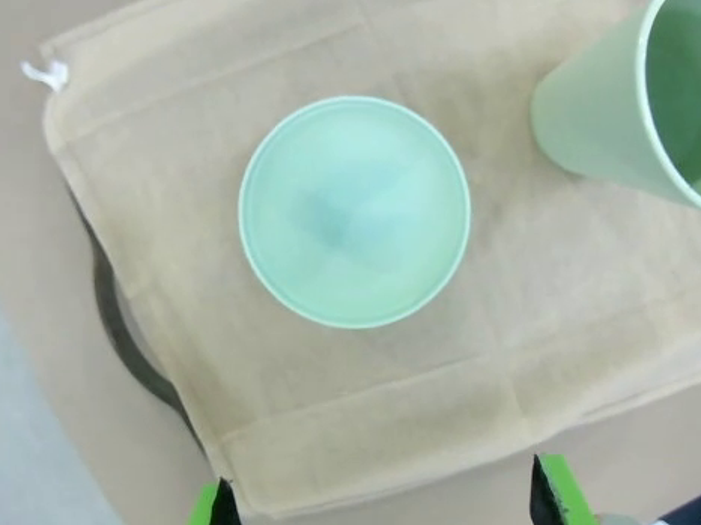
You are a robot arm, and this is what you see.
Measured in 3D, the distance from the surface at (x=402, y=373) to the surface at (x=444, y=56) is 18.9 centimeters.
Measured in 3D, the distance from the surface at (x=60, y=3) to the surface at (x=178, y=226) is 16.2 centimeters.
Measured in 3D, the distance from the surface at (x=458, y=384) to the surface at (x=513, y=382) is 3.5 centimeters.
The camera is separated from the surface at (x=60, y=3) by 27.7 centimeters.
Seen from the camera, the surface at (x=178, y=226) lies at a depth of 30.4 centimeters.
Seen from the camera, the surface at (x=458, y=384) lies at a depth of 32.5 centimeters.
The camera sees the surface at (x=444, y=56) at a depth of 29.3 centimeters.
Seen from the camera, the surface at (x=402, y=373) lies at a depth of 32.7 centimeters.
